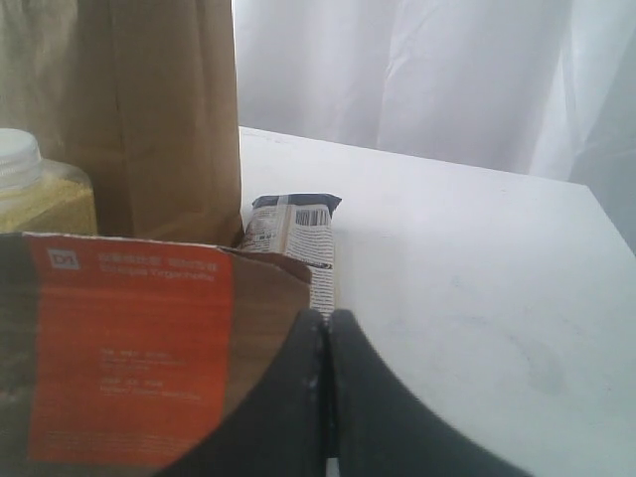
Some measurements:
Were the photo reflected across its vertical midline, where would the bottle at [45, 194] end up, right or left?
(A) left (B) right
B
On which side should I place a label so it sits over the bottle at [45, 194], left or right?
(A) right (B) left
B
